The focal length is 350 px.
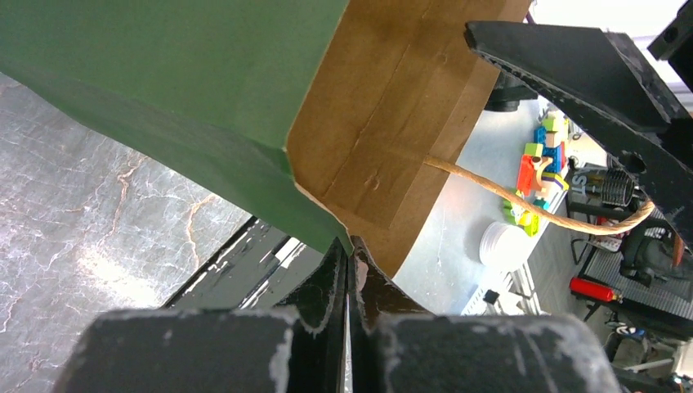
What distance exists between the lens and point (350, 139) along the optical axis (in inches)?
7.36

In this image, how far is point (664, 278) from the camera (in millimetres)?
3239

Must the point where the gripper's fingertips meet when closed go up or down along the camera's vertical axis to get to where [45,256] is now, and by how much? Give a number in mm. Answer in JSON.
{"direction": "down", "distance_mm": 27}

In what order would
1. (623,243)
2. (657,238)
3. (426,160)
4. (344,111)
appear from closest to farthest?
(426,160) < (344,111) < (657,238) < (623,243)

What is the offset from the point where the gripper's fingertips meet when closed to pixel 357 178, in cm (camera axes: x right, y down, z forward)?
(0.5, -2.8, 3.0)

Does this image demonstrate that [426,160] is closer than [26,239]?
Yes

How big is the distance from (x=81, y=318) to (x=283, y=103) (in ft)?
1.033

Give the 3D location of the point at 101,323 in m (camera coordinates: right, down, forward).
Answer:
(-0.024, 0.012, 0.034)

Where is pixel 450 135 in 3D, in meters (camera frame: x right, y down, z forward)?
(0.048, -0.030, 0.170)

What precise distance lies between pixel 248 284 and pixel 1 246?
20.2 cm

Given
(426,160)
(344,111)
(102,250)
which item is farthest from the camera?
(102,250)

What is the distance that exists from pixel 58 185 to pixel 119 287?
0.327 feet

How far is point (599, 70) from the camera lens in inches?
5.30

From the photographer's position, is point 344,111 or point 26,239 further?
point 26,239

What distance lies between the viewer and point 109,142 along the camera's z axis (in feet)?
0.933

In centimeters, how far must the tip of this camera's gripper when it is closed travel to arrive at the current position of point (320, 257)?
29.9

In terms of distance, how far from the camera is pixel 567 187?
2.763ft

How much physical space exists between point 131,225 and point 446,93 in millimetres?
283

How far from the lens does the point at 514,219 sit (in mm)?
733

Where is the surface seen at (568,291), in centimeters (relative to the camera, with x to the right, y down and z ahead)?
(224.3, 96.7, 363.5)

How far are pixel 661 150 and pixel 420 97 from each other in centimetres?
9.9

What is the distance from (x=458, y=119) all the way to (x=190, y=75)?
4.68 inches

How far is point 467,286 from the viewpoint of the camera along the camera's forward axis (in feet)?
2.278

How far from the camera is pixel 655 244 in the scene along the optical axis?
3060 mm

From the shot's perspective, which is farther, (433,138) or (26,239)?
(26,239)

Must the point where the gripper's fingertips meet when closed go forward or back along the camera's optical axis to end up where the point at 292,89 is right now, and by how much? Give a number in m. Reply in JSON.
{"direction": "back", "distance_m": 0.049}

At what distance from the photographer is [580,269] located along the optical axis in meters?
3.734
